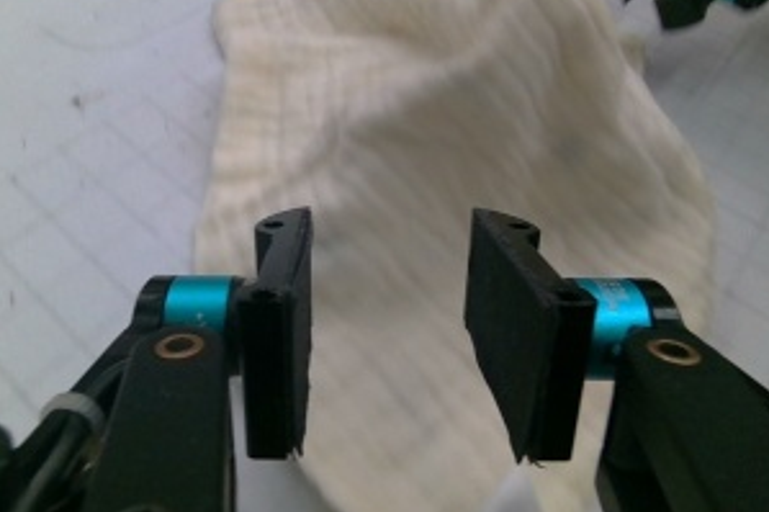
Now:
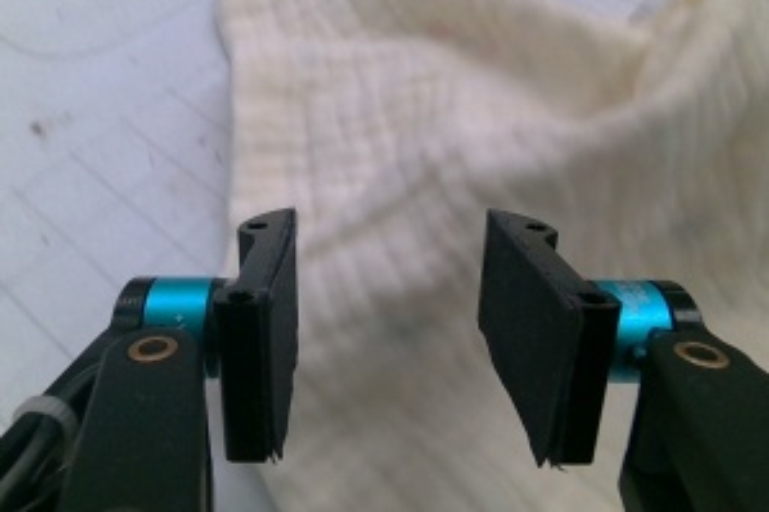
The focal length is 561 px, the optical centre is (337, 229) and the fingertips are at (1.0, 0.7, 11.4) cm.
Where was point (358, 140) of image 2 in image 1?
[320, 114]
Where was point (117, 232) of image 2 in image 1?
[137, 178]
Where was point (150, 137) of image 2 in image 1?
[166, 110]
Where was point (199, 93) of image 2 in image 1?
[207, 77]
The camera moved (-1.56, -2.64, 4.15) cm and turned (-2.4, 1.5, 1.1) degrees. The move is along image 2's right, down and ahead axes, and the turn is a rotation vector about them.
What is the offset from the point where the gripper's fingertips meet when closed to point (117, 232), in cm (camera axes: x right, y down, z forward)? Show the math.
Match in image 1: (137, 178)
Lens distortion: small
Corrected for the turn = (137, 178) rotated by (2.4, -1.5, -1.1) degrees = (118, 158)
Disparity in y = 158 - 232 = -74 px
Pixels from centre = 158 - 229 = -71 px
Depth = (focal length × move down - pixels from centre × move ahead) / disparity = (561 × (-2.64) - (-71) × 4.15) / (-74) = (-1481.04 - (-294.65)) / (-74) = -1186.39 / (-74) = 16.0 cm
Right of the camera = (x - centre x) × depth / focal length = (117 - 337) × 16.0 / 561 = -6.3 cm
Down from the camera = (y - centre y) × depth / focal length = (232 - 229) × 16.0 / 561 = 0.1 cm
From the fingertips = (right, down, depth) - fingertips = (-6.3, 0.1, 16.0) - (1.0, 0.7, 11.4) = (-7.3, -0.6, 4.6) cm
Between the fingers? no
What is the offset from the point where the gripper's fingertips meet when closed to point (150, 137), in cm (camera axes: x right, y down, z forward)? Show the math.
Match in image 1: (166, 110)
Lens distortion: small
Corrected for the turn = (166, 110) rotated by (2.4, -1.5, -1.1) degrees = (146, 88)
Disparity in y = 88 - 137 = -49 px
Pixels from centre = 88 - 229 = -141 px
Depth = (focal length × move down - pixels from centre × move ahead) / disparity = (561 × (-2.64) - (-141) × 4.15) / (-49) = (-1481.04 - (-585.15)) / (-49) = -895.89 / (-49) = 18.3 cm
Right of the camera = (x - centre x) × depth / focal length = (150 - 337) × 18.3 / 561 = -6.1 cm
Down from the camera = (y - centre y) × depth / focal length = (137 - 229) × 18.3 / 561 = -3.0 cm
From the fingertips = (right, down, depth) - fingertips = (-6.1, -3.0, 18.3) - (1.0, 0.7, 11.4) = (-7.1, -3.7, 6.9) cm
Between the fingers? no
